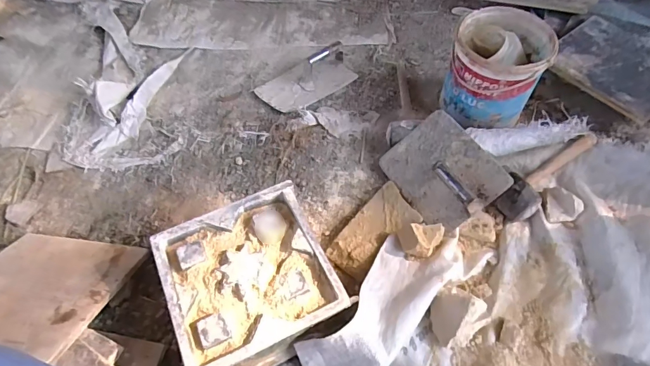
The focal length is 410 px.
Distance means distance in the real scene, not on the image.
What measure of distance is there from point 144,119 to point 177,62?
0.745 feet

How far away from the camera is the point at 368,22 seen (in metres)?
1.152

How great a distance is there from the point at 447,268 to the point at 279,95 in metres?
0.558

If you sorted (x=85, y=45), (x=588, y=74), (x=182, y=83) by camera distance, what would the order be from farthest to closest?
(x=85, y=45), (x=182, y=83), (x=588, y=74)

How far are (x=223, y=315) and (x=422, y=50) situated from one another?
0.815m

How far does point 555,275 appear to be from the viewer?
0.706m

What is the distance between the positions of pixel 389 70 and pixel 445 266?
0.545 meters

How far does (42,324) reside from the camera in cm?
59.6

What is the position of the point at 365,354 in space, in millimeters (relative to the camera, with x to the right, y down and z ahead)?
(55, 232, 555)

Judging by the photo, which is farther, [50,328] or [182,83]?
[182,83]

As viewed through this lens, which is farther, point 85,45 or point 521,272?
point 85,45

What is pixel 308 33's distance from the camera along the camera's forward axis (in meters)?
1.134

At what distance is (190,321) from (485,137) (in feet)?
2.007

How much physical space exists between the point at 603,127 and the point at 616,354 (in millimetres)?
496

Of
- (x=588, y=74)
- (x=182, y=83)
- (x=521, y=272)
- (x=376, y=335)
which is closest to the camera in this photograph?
(x=376, y=335)

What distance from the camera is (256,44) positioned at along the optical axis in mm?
1124

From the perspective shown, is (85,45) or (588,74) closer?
(588,74)

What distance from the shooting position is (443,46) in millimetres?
1063

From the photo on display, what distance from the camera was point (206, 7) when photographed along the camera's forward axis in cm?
124.7

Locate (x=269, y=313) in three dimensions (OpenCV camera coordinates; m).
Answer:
(-0.076, 0.179, 0.562)

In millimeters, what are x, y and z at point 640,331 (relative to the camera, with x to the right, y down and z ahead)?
(482, 227, 629)

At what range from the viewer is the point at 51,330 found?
23.05 inches

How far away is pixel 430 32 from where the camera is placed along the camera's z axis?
110.3cm
